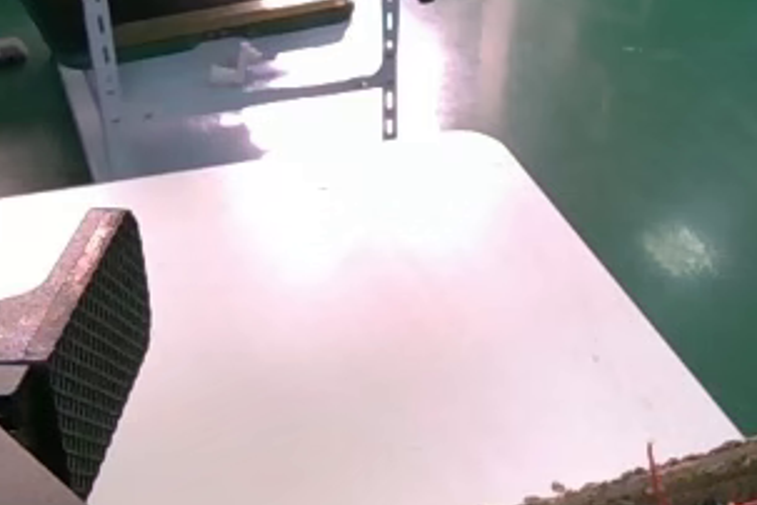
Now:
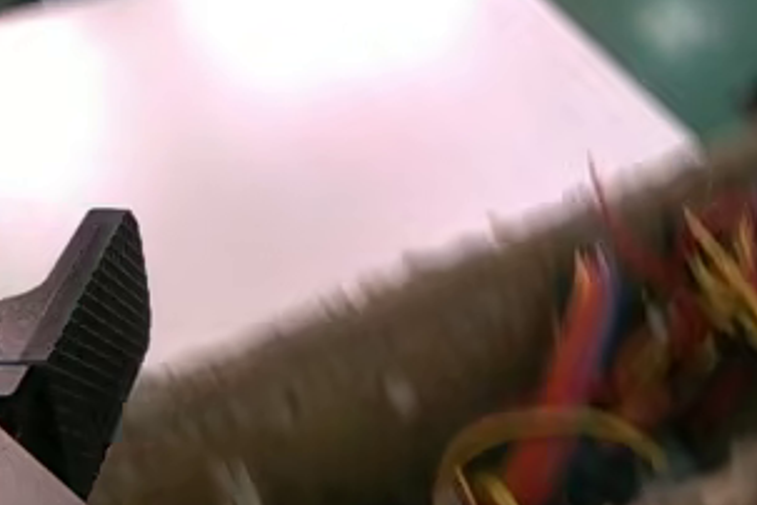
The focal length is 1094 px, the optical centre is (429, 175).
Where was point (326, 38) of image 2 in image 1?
[376, 248]
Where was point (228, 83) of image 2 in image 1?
[280, 278]
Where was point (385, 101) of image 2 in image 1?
[427, 317]
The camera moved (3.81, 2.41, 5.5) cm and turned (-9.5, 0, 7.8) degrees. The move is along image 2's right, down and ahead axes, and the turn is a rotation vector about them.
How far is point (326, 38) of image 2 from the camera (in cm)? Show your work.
Match in image 1: (376, 248)
Lens distortion: small
Without the rotation = (376, 248) rotated by (9.5, 0, -7.8) degrees = (374, 73)
Disparity in x = 374 - 326 = 48 px
Pixels from centre = 374 - 429 = -55 px
Depth = (focal length * move right - pixels from centre * move ahead) / disparity = (1094 * 3.81 - (-55) * 5.5) / 48 = (4168.14 - (-302.5)) / 48 = 4470.64 / 48 = 93.1 cm
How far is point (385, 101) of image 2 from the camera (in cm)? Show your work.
Match in image 1: (427, 317)
Lens distortion: small
Without the rotation = (427, 317) rotated by (9.5, 0, -7.8) degrees = (434, 134)
Disparity in x = 434 - 385 = 49 px
Pixels from centre = 434 - 429 = 5 px
Depth = (focal length * move right - pixels from centre * move ahead) / disparity = (1094 * 3.81 - 5 * 5.5) / 49 = (4168.14 - 27.5) / 49 = 4140.64 / 49 = 84.5 cm
